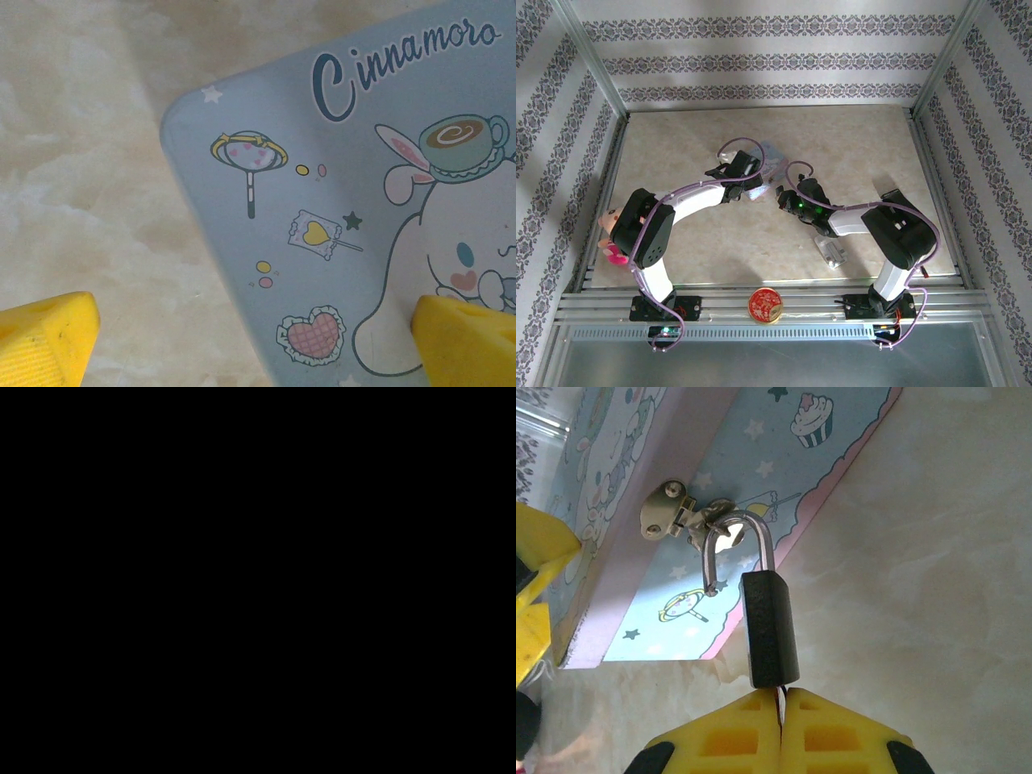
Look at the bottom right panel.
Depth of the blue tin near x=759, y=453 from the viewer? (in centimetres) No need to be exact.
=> 11 cm
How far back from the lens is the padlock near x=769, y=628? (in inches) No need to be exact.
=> 3 in
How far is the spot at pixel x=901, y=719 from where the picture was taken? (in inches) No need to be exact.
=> 4 in
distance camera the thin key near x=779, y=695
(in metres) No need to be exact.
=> 0.09 m
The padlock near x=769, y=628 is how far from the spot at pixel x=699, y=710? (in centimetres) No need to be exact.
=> 13 cm
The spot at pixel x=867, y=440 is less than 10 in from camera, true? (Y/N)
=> Y
